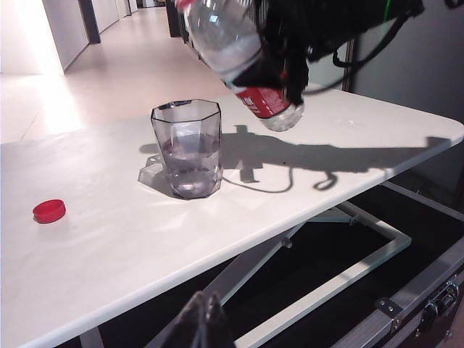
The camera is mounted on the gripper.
Is pulling the mug to the left in the photo a way to move it away from the cap at 48,211? no
After swapping the positions of the mug and the cap at 48,211 in an editor, which side of the mug is the cap at 48,211 on, left or right? right
Suppose a life-size photo of the mug is scaled to the real-world size of the cap at 48,211. Does it get reduced? yes
Reading the picture as a north-up map, is the mug further north than the cap at 48,211? yes
If this photo were rotated 180 degrees, which would then sit nearer the bottom edge, the mug or the cap at 48,211? the mug
